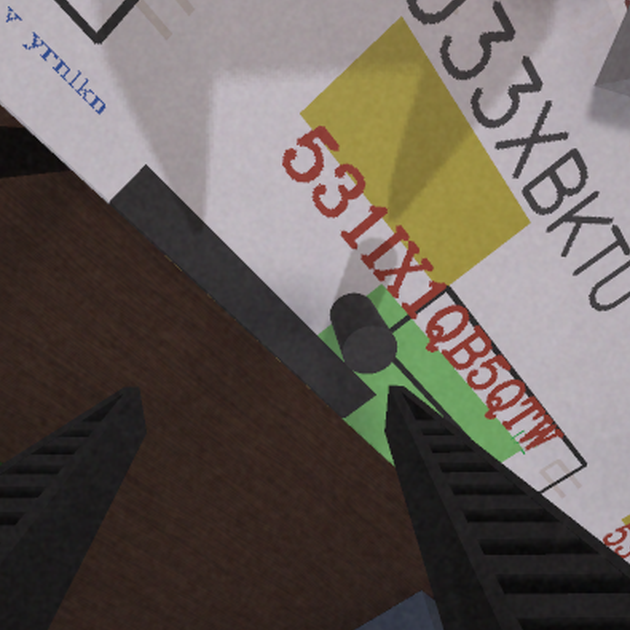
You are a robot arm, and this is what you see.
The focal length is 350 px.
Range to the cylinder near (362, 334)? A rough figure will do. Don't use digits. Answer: Fourteen centimetres.
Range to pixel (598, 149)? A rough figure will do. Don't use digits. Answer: Fifteen centimetres.
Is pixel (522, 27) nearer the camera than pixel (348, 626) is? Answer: Yes.
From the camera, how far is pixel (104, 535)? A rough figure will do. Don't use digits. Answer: One hundred fifty centimetres.
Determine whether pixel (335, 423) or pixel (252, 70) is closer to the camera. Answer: Pixel (252, 70).
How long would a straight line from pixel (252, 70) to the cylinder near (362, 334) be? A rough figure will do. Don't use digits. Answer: Eleven centimetres.
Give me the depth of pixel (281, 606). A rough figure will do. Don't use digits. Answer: One hundred eighty-four centimetres.
